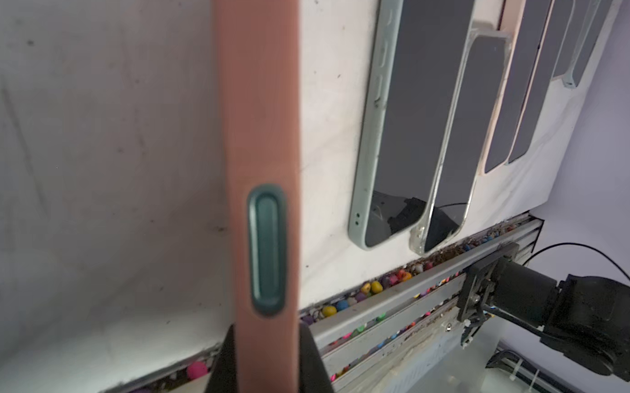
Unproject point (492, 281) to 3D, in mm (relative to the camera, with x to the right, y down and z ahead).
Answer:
(223, 100, 443)

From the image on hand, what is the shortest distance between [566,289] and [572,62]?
26.3 cm

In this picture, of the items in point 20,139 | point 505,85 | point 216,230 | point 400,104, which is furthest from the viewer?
point 505,85

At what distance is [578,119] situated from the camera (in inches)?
25.60

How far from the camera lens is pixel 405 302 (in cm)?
30.1

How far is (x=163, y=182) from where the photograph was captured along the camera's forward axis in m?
0.09

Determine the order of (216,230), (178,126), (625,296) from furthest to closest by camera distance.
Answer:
(625,296) → (216,230) → (178,126)

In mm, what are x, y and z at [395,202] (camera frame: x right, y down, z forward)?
(46, 2, 194)

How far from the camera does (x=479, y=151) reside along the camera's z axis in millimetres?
269

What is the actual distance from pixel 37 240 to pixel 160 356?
64 mm

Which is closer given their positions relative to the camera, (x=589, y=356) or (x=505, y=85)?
(x=505, y=85)

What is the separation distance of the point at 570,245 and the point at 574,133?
0.676 ft

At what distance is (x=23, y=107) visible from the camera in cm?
6.1

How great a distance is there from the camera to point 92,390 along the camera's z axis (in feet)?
0.33

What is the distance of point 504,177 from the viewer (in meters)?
0.39

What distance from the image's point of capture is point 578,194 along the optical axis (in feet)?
2.19

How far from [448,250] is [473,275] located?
0.06 m

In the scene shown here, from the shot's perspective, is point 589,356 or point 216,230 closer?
point 216,230

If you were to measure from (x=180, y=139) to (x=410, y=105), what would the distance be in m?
0.13

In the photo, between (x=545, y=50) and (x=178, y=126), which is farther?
(x=545, y=50)

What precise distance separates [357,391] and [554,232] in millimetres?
628

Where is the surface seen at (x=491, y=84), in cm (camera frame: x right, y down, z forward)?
(12.8, -7.9, 24.0)

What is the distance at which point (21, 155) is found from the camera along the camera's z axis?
0.211 ft
